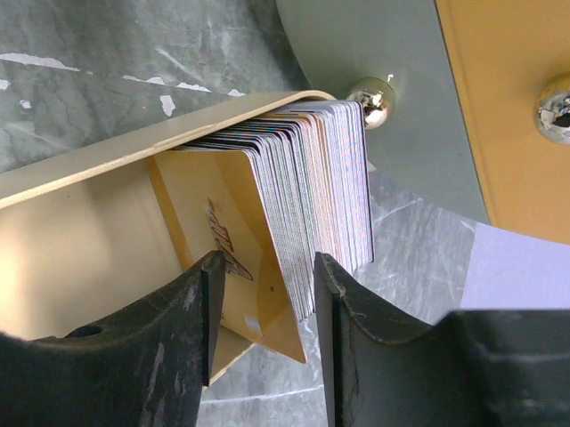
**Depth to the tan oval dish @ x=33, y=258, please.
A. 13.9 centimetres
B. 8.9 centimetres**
A. 13.9 centimetres

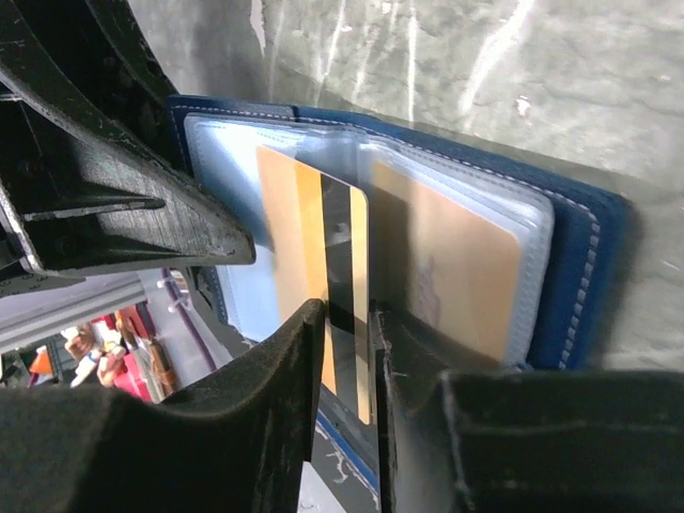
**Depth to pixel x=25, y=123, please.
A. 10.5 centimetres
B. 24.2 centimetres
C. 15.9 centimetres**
C. 15.9 centimetres

